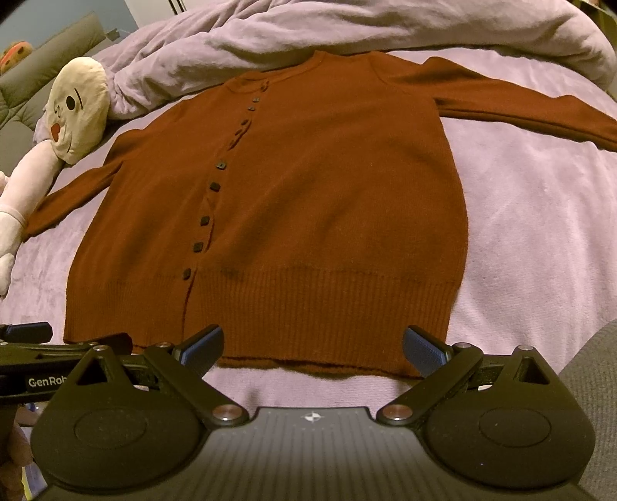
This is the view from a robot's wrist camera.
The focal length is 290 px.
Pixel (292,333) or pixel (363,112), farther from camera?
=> pixel (363,112)
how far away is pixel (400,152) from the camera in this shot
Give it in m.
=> roughly 0.259 meters
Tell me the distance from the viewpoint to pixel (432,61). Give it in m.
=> roughly 0.318 meters
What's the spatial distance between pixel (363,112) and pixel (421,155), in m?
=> roughly 0.105 meters
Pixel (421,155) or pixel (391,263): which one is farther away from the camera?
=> pixel (421,155)
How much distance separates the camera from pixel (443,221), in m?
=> roughly 0.211 meters
